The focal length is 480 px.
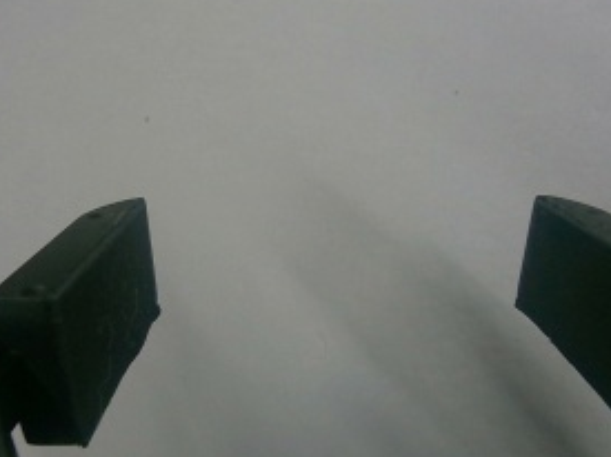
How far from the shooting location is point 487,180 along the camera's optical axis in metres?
0.14

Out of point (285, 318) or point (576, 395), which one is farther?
point (285, 318)

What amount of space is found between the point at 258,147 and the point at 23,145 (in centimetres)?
10.4

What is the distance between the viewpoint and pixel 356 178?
0.497ft

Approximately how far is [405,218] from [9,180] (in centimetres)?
15.5

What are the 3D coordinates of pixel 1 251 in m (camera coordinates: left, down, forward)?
(0.112, 0.009, 0.177)

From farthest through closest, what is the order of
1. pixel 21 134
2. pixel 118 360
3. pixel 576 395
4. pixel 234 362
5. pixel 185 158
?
1. pixel 21 134
2. pixel 185 158
3. pixel 234 362
4. pixel 576 395
5. pixel 118 360

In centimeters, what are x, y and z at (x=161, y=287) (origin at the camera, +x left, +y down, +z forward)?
(4.6, 1.9, 15.5)

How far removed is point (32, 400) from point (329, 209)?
0.10 m

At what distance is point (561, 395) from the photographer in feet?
0.38

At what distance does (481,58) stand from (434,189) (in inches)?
1.93

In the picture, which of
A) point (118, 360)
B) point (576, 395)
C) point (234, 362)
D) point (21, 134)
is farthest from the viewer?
point (21, 134)

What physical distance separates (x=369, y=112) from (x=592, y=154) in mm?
66

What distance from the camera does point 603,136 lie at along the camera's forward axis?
13.6cm

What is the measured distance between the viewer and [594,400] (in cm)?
11.2

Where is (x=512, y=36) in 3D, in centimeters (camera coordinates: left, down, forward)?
(-6.7, -6.2, 15.7)

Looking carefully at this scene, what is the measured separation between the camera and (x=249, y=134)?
0.17 meters

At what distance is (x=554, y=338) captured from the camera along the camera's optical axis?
0.295 feet

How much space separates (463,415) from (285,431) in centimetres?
4.6

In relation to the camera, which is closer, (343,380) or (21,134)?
(343,380)

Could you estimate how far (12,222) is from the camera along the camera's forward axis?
18.1 centimetres

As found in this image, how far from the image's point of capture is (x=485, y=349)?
12.3cm

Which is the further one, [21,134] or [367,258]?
[21,134]
